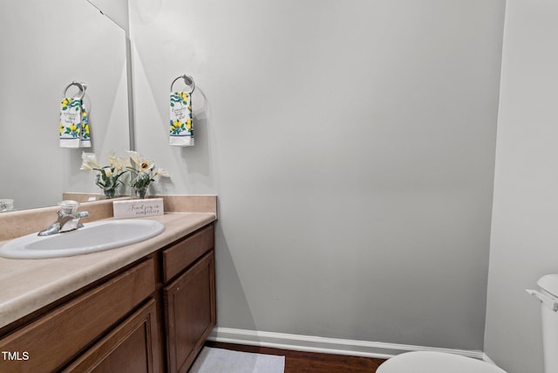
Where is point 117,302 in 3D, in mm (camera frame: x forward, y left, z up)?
(779, 508, -364)

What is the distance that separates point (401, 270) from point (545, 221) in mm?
658

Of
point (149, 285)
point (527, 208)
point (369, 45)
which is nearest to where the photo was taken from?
point (149, 285)

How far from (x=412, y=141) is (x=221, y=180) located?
3.71 ft

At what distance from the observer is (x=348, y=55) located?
54.7 inches

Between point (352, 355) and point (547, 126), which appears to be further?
point (352, 355)

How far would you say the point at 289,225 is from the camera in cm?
150

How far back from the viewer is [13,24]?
96 cm

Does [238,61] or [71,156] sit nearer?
[71,156]

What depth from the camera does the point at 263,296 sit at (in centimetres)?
156

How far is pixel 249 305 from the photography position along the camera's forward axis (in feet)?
5.16

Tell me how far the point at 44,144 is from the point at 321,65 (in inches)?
55.5

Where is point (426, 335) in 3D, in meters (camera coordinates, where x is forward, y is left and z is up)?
(1.43, -0.85, -0.85)

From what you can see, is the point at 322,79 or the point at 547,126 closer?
the point at 547,126

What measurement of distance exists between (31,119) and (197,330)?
1.25 meters

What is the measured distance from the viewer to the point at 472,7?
1287 millimetres

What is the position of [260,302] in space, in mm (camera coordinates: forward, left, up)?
(1564, 118, -732)

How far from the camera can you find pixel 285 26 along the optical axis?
1.43 meters

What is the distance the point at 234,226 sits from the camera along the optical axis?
5.12 ft

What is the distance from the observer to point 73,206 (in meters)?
1.02

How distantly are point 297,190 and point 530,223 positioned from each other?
3.58 ft

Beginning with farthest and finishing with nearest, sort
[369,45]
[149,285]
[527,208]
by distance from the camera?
[369,45]
[527,208]
[149,285]

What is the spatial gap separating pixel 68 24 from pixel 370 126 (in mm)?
1608
